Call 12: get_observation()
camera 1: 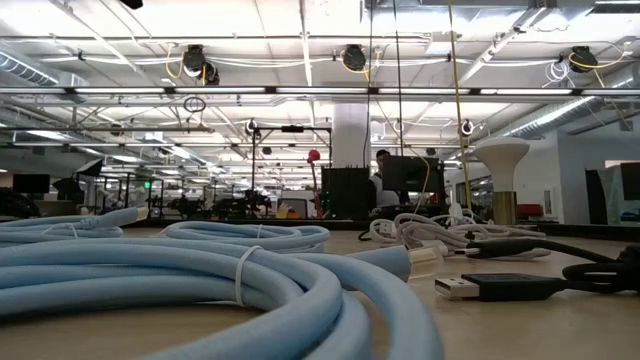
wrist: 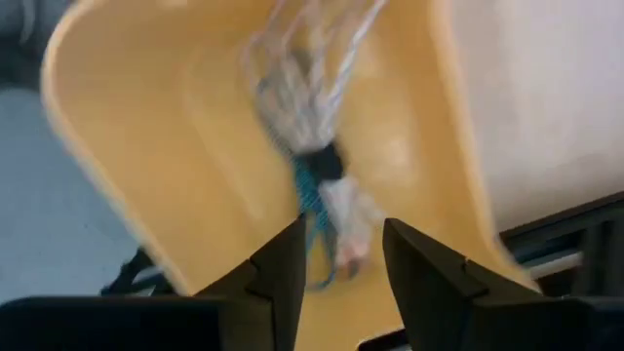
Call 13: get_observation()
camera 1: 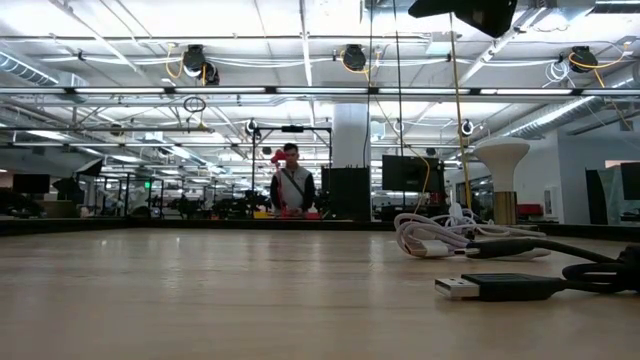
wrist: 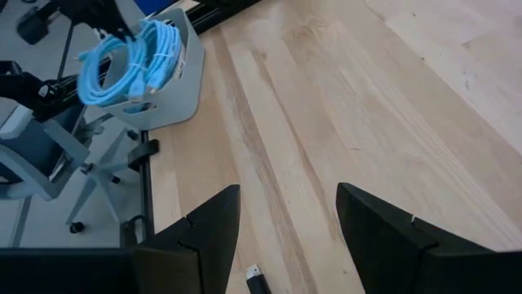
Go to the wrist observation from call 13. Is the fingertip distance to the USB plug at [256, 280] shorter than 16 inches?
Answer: yes
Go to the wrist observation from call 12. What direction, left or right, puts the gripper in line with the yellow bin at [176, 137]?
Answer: Left.
